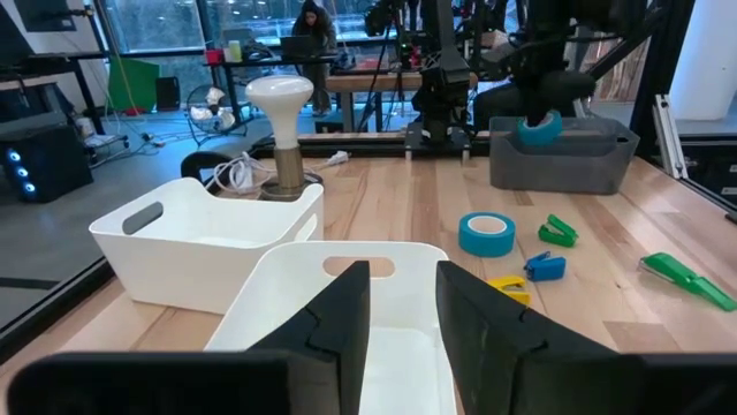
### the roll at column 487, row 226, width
The roll at column 487, row 226: about 5.9 cm.

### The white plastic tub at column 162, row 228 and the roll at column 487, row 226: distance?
Around 36.7 cm, point to point.

